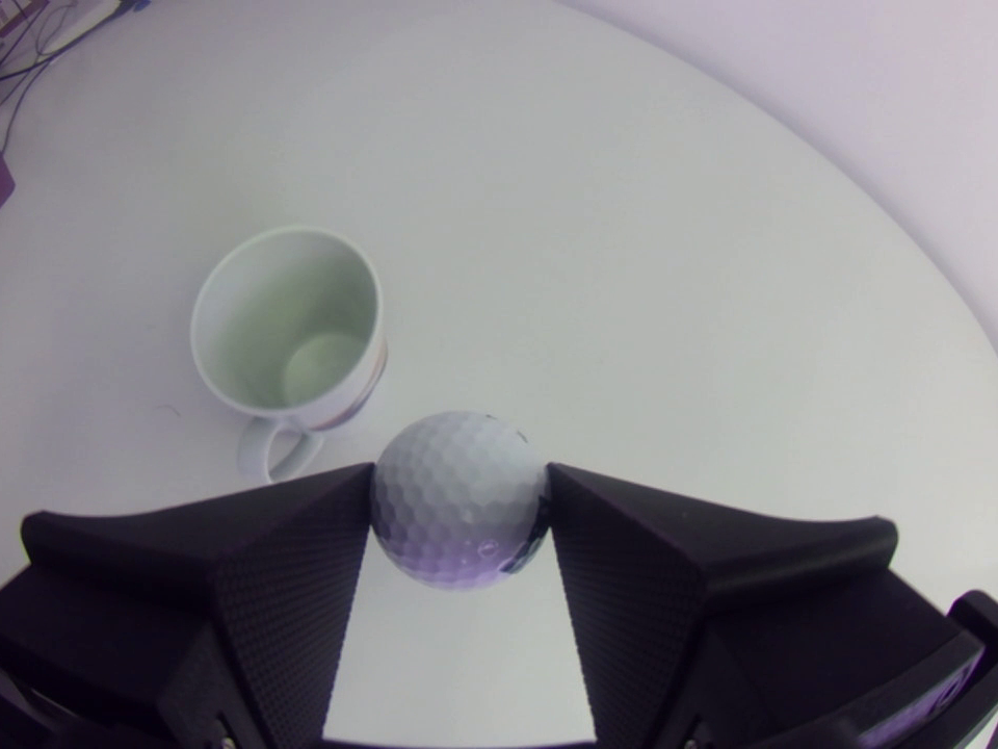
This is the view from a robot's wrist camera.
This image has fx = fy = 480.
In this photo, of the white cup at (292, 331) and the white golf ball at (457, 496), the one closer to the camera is the white golf ball.
